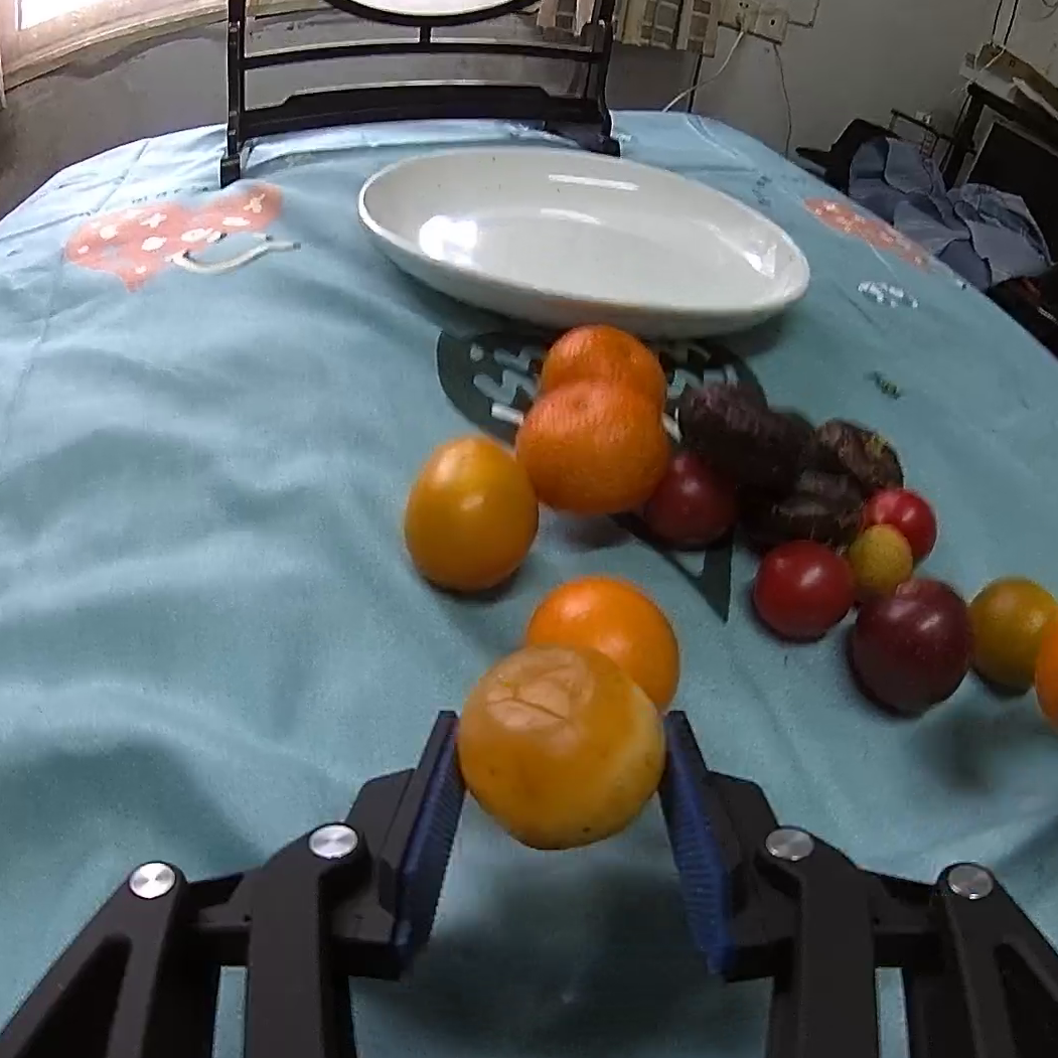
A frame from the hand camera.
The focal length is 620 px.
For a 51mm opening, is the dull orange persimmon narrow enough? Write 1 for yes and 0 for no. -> 1
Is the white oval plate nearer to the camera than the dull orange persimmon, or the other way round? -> dull orange persimmon
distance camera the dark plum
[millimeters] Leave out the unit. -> 151
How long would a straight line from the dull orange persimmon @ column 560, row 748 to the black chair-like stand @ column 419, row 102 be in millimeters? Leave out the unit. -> 587
